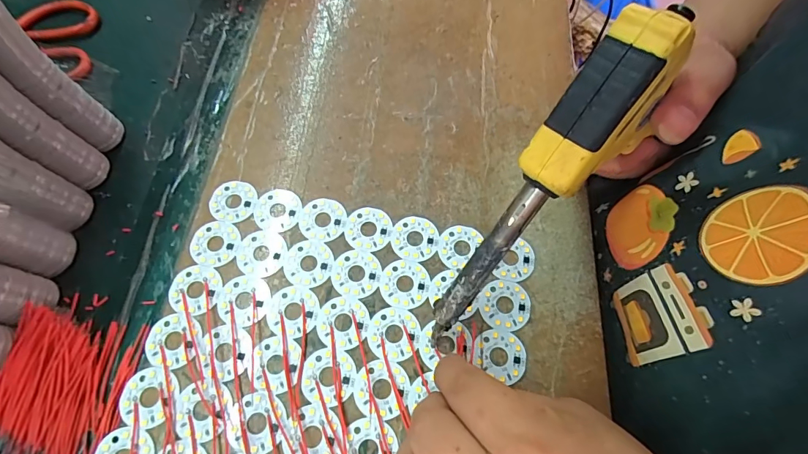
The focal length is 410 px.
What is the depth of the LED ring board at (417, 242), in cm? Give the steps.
Edges: (391, 236), (439, 236)
True size ~ 3.1 cm
Size in the image = 439 - 391 = 48 px
Distance = focal length * true size / size in the image = 410 * 3.1 / 48 = 26.5 cm
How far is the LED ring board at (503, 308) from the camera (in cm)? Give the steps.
Edges: (477, 305), (531, 305)
True size ~ 3.2 cm
Size in the image = 531 - 477 = 54 px
Distance = focal length * true size / size in the image = 410 * 3.2 / 54 = 24.3 cm
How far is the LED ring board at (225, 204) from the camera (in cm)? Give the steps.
Edges: (208, 202), (256, 202)
True size ~ 3.2 cm
Size in the image = 256 - 208 = 48 px
Distance = focal length * true size / size in the image = 410 * 3.2 / 48 = 27.3 cm
